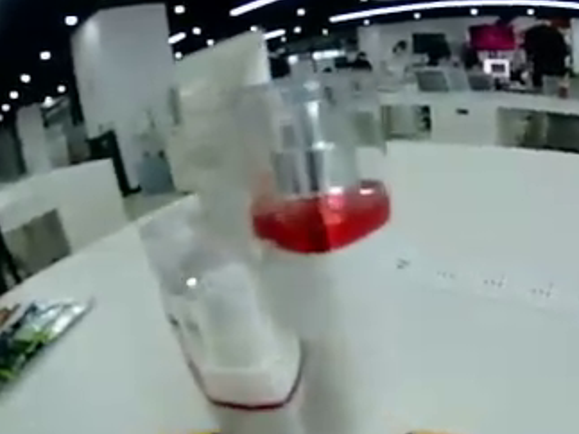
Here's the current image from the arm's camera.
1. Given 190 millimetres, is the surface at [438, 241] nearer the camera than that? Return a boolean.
False
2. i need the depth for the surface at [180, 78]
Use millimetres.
Roughly 156 millimetres
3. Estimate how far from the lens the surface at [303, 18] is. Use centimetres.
Roughly 539.8 centimetres
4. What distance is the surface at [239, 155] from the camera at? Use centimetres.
Roughly 13.4 centimetres
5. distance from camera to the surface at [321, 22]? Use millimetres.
Roughly 5351 millimetres
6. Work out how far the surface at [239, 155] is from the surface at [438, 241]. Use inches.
Roughly 10.7 inches
